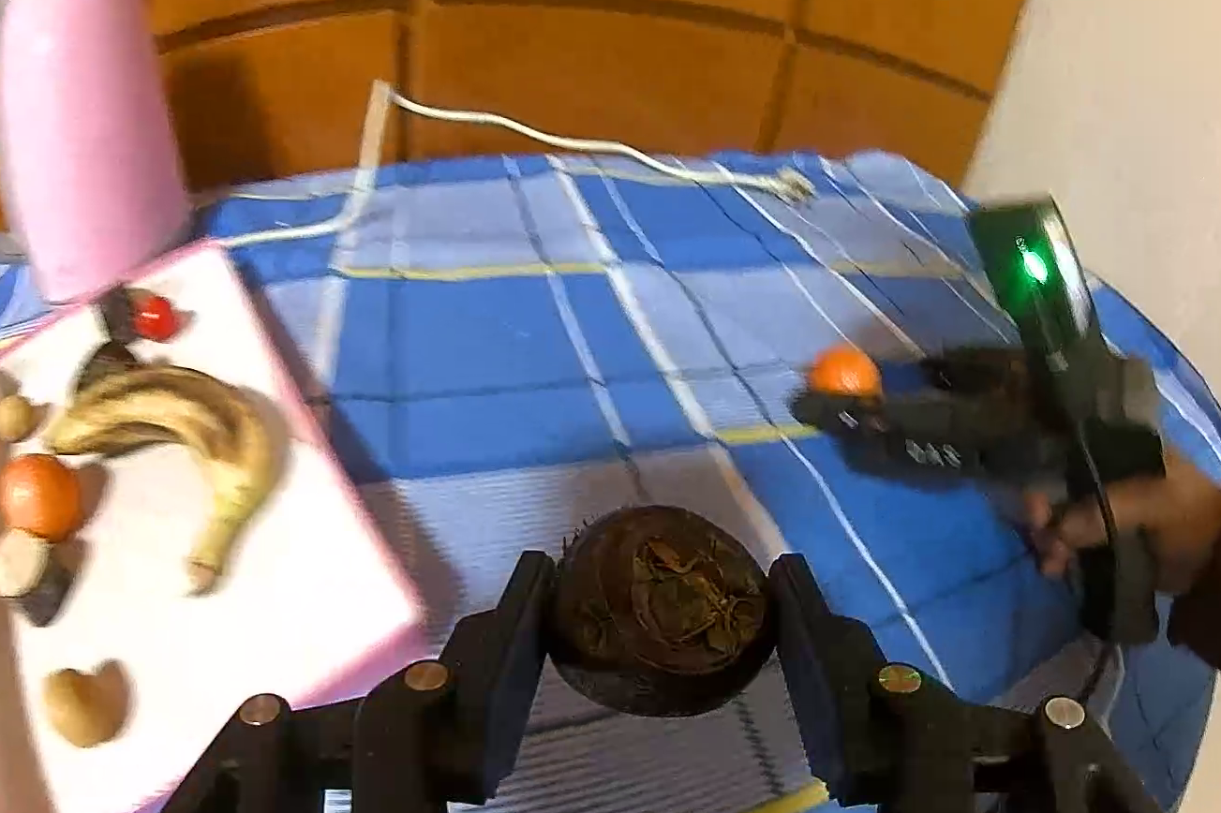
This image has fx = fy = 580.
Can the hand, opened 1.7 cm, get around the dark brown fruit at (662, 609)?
no
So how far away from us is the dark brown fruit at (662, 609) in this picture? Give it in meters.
about 0.097 m
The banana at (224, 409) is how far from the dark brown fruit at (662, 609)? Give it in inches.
about 7.5 in
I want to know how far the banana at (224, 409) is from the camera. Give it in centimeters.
about 17.6 cm
